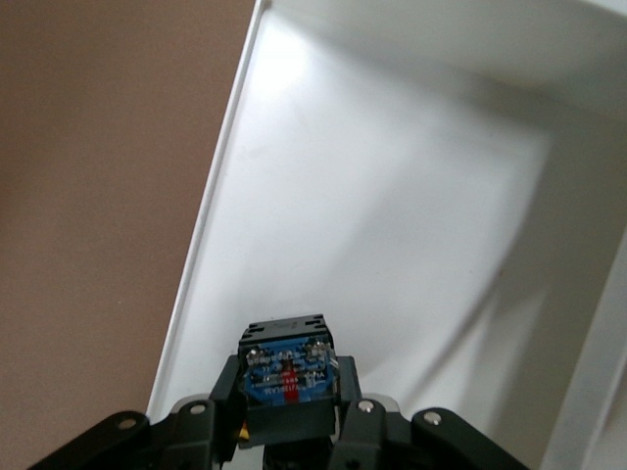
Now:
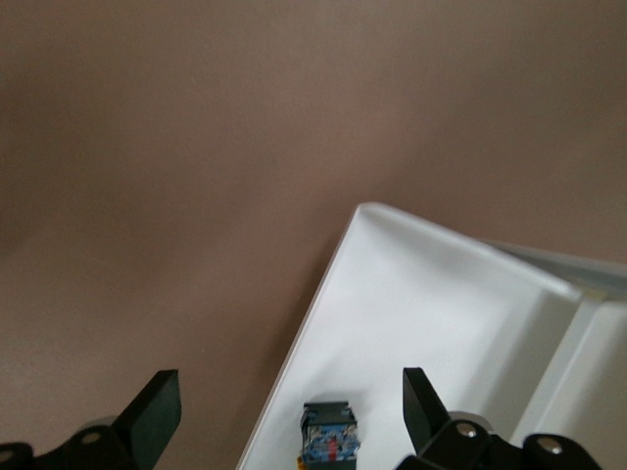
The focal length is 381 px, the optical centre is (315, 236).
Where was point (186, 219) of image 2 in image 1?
[66, 122]
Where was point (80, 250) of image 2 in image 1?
out of view
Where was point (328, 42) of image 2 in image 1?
out of view
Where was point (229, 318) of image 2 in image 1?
[148, 255]
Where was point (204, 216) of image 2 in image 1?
[90, 115]
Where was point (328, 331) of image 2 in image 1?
[248, 219]
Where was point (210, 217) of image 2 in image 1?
[99, 115]
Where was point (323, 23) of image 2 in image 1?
out of view
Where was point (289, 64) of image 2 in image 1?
out of view
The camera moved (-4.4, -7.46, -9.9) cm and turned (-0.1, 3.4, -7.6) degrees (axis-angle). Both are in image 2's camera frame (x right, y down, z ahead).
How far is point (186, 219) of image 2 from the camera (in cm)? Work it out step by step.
Match in image 1: (66, 122)
Lens distortion: small
With the camera's turn undone = (66, 122) rotated by (0.1, -3.4, 7.6) degrees = (51, 82)
Shift in y = 82 - 219 = -137 px
Pixels from centre = 82 - 236 = -154 px
Depth = (focal length × move down - pixels from centre × move ahead) / shift = (381 × (-7.46) - (-154) × (-9.9)) / (-137) = (-2842.26 - 1524.6) / (-137) = -4366.86 / (-137) = 31.9 cm
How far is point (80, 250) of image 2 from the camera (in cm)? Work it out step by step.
Match in image 1: out of view, so can't triangulate
Depth by eye ≈ 30.5 cm
